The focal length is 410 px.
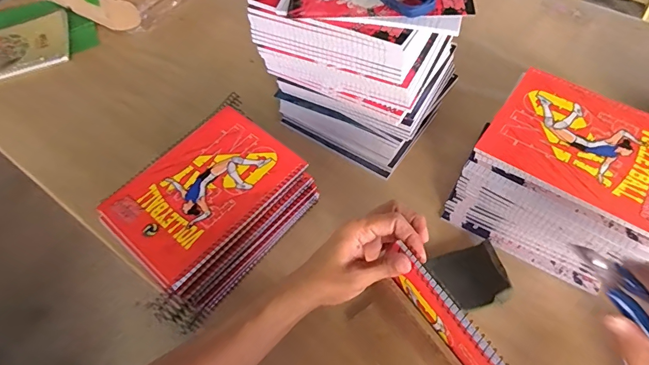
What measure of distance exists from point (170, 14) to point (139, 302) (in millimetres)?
1143

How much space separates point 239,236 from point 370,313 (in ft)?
0.57

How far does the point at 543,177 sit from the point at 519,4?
1.547 feet

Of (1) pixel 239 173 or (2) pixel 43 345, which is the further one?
(2) pixel 43 345

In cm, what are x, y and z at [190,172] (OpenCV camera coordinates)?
(-16.1, -1.2, 50.5)

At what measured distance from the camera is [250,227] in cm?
47.4

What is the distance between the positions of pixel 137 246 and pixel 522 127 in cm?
44.3

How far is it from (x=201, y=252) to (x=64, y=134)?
596 millimetres

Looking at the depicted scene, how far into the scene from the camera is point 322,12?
1.414 ft

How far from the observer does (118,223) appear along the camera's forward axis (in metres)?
0.48

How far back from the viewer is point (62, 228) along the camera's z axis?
1.89 meters

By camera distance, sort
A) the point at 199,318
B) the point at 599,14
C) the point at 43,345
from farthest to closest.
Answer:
the point at 43,345
the point at 599,14
the point at 199,318

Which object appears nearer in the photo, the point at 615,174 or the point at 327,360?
the point at 615,174

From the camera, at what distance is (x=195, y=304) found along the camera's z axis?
468 mm

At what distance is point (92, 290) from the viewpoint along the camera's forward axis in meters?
1.72

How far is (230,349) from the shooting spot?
1.245 ft

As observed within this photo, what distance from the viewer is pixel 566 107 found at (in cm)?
44.8

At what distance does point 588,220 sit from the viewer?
1.297ft

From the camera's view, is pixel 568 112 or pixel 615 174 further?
pixel 568 112

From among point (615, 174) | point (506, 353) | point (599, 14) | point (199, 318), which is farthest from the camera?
point (599, 14)

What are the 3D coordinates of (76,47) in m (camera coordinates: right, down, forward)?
(-0.483, -0.264, 0.824)

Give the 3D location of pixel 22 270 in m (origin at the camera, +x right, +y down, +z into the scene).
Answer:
(-1.259, 0.366, 1.814)
